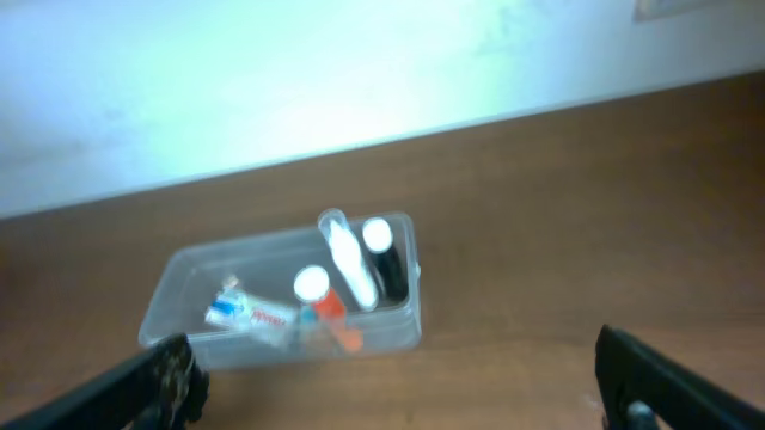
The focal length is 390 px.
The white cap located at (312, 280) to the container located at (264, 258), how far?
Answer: 17.2 centimetres
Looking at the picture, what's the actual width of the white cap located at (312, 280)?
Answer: 3.4 centimetres
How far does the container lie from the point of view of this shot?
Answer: 52.0 centimetres
